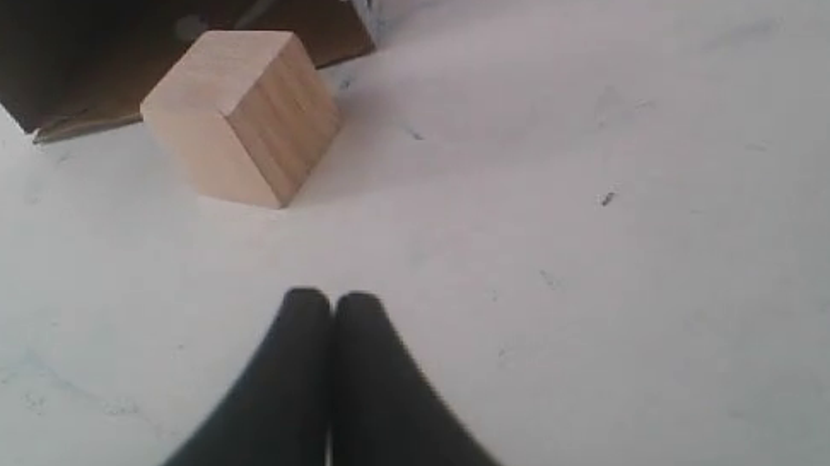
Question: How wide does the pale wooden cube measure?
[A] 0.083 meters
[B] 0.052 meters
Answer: [A]

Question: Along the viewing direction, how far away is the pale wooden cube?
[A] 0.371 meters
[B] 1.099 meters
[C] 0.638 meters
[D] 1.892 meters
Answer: [A]

